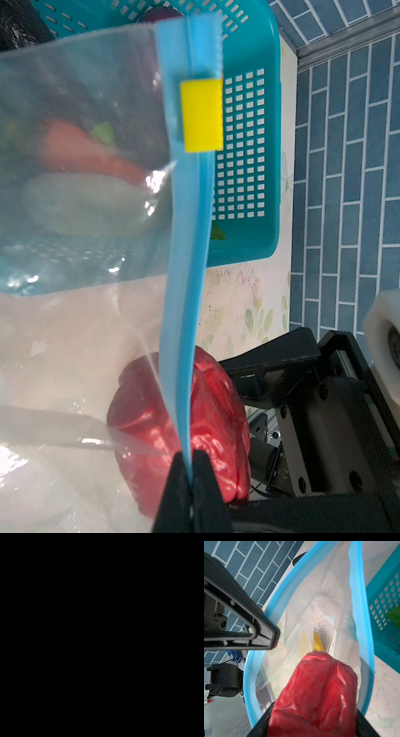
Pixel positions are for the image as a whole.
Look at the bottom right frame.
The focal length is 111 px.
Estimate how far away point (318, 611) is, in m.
0.34
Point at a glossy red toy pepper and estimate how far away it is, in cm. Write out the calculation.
Position in the image: (317, 690)
Edge pixels: (280, 693), (356, 694)
Size in the image = √((356 - 280)² + (694 - 693)²) = 76 px
Physical size ≈ 5.1 cm
Distance from the camera = focal length · physical size / size in the image = 111 · 5.1 / 76 = 7.4 cm
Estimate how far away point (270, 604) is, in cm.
8.3
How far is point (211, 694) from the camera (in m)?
0.30
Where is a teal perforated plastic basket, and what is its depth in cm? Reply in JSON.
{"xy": [396, 591], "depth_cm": 18.3}
